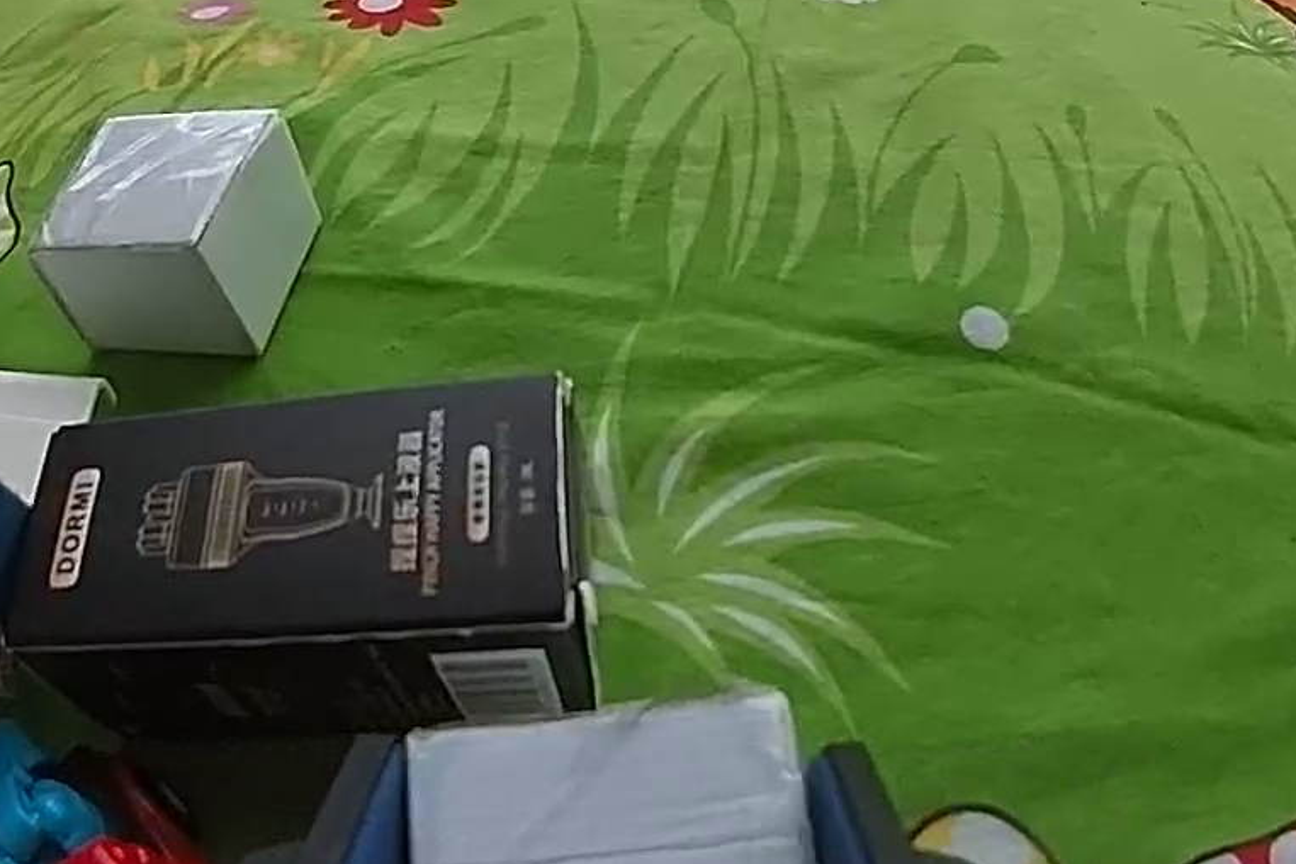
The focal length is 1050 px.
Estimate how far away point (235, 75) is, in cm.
25.6
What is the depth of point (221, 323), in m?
0.19
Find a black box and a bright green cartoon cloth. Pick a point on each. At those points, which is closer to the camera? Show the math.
Black box: at (376, 555), depth ≈ 13.2 cm
Bright green cartoon cloth: at (1215, 272), depth ≈ 20.1 cm
Depths: 13.2 < 20.1
Answer: black box
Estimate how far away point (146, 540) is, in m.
0.14
